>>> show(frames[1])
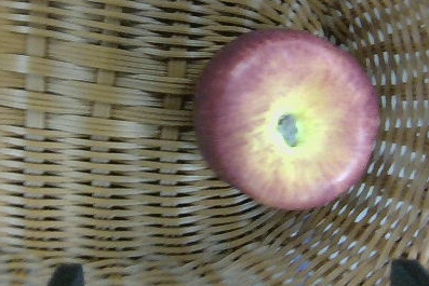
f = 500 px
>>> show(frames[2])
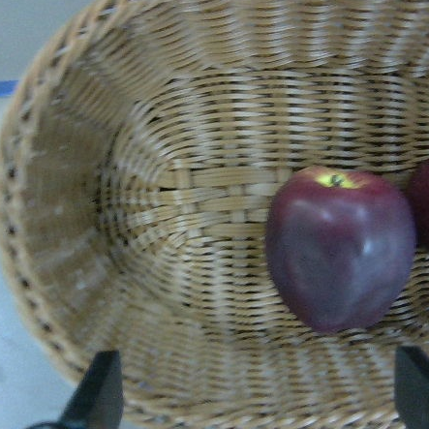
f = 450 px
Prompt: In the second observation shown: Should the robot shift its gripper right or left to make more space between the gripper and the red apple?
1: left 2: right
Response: 1

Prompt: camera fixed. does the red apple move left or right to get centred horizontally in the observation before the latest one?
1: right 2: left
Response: 2

